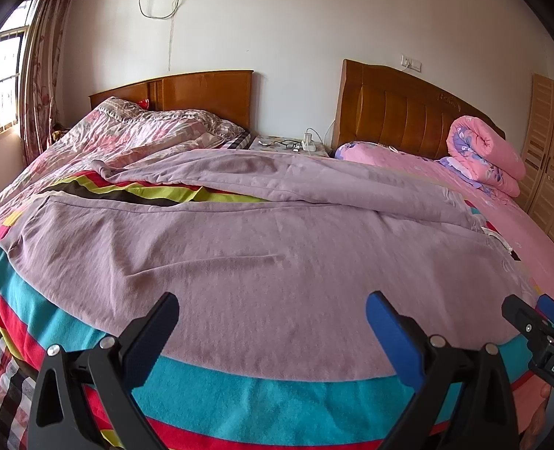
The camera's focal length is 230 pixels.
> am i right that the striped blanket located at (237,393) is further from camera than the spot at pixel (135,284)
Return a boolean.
false
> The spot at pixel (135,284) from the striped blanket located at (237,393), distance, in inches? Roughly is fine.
6
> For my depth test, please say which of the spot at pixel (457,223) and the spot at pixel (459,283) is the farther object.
spot at pixel (457,223)
